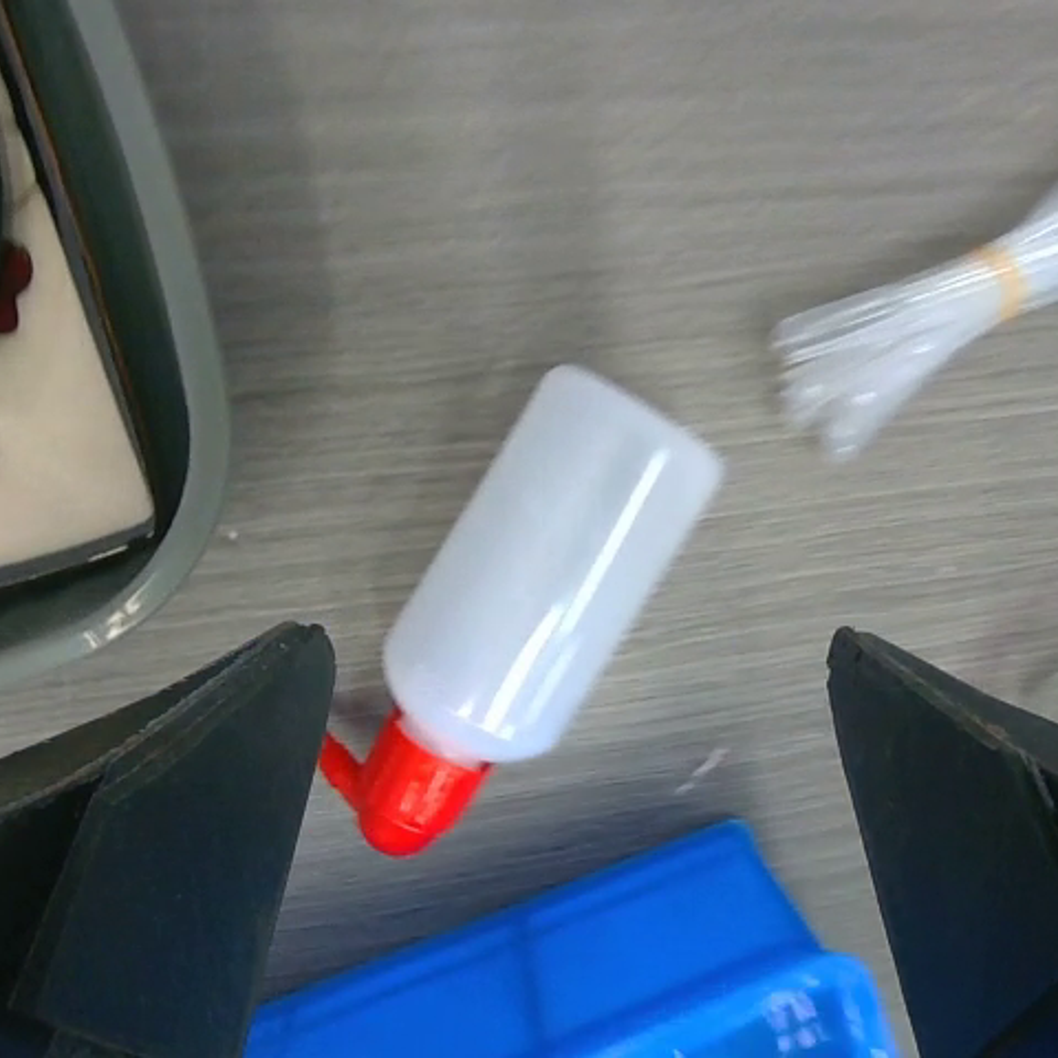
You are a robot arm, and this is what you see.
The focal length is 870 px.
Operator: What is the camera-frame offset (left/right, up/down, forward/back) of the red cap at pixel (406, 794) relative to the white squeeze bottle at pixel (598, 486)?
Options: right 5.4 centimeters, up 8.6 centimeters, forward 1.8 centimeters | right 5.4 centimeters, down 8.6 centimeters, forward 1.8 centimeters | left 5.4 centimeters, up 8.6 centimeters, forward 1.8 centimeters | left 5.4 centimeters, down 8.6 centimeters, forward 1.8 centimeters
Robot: left 5.4 centimeters, down 8.6 centimeters, forward 1.8 centimeters
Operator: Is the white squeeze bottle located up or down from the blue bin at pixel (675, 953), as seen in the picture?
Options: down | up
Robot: up
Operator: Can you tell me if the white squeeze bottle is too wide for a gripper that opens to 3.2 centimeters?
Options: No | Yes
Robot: Yes
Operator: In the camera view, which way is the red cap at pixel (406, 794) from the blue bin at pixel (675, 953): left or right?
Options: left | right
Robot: left
